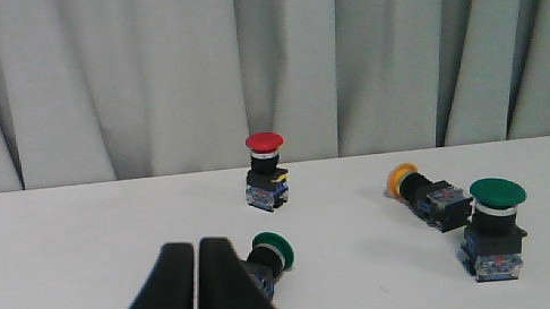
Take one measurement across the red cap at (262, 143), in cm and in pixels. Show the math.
Real size: about 3.7 cm
Opposite edges: (246, 143), (282, 143)
Size in pixels = 282 - 246 = 36 px
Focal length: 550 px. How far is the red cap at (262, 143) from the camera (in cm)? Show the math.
Distance = focal length * real size / size in pixels = 550 * 3.7 / 36 = 56.5 cm
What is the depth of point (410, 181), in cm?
55.1
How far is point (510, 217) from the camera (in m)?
0.421
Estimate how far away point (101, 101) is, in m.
0.664
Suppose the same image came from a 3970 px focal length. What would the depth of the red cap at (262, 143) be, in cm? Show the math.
Distance = focal length * real size / size in pixels = 3970 * 3.7 / 36 = 408.0 cm
